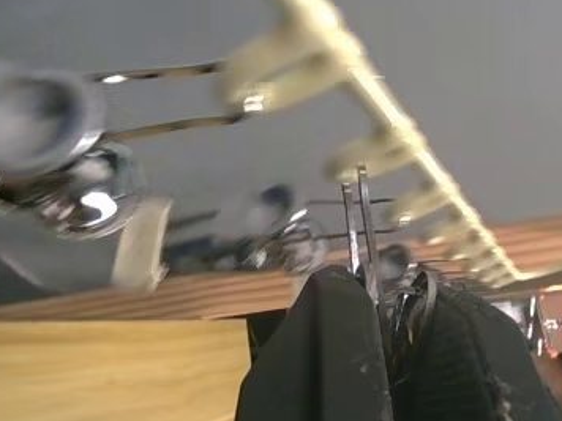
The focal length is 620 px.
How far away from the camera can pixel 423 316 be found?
8.4 centimetres

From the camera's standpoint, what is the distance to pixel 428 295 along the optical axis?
86mm

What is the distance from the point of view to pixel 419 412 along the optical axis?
0.076 metres

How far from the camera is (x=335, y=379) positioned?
65 millimetres

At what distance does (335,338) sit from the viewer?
0.233ft

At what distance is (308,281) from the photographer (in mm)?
85

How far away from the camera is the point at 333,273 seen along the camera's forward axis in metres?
0.087

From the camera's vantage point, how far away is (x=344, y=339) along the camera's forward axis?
0.233 feet

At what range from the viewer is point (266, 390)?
2.72 inches
